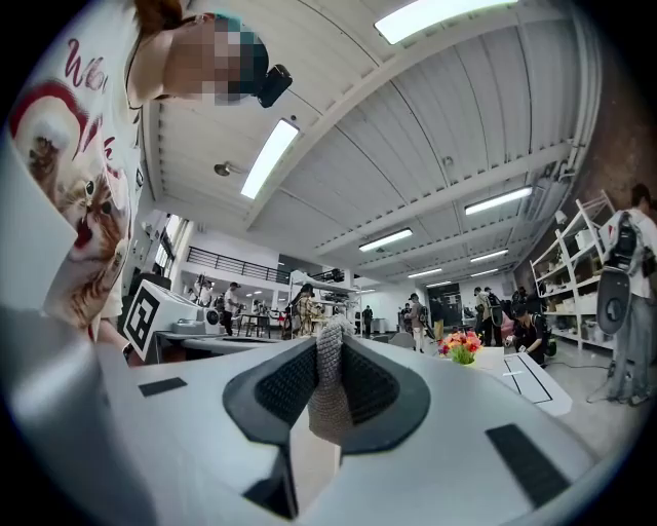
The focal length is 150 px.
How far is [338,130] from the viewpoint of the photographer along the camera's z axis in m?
1.45

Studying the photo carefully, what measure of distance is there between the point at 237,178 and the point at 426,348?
603.6 cm

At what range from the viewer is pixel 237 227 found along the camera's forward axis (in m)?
3.08

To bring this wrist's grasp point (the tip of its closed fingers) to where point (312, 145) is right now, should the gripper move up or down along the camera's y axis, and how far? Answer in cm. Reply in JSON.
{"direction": "up", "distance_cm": 130.0}

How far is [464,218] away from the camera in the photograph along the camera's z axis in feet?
8.96

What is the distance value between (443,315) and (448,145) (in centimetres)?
613.5

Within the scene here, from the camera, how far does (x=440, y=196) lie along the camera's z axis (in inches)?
82.97

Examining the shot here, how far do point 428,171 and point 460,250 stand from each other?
3706 mm

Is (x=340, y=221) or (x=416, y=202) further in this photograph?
(x=340, y=221)

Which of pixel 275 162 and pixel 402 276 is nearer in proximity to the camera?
pixel 275 162

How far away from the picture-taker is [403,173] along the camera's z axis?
194.0 cm

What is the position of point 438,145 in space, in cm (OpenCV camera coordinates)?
(135.2, -146.2, 144.4)

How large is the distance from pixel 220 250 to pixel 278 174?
5720mm

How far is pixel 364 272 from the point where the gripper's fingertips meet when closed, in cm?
537.8

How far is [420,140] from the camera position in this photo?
4.708ft

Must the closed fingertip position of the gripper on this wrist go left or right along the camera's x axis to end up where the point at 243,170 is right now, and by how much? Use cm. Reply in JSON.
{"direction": "left", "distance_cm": 126.8}

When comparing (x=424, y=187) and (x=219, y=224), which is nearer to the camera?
(x=424, y=187)

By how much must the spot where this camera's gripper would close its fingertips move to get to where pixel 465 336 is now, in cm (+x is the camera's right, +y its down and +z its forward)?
(53.1, 24.0, 35.1)

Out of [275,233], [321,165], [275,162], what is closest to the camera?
[275,162]

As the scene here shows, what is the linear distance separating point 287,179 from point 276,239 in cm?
208.7

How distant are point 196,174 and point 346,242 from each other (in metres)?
3.23

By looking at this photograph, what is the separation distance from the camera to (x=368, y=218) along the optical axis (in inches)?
119.20

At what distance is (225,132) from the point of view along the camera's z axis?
1.31 meters

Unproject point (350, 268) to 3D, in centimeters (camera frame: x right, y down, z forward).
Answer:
(65.4, 24.5, 523.5)

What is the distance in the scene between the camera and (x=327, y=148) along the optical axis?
1669 millimetres

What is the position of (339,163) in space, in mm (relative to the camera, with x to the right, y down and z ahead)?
(107, -1314, 1885)

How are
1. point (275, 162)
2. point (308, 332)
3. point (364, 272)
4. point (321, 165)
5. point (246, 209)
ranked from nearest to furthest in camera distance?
1. point (275, 162)
2. point (321, 165)
3. point (308, 332)
4. point (246, 209)
5. point (364, 272)
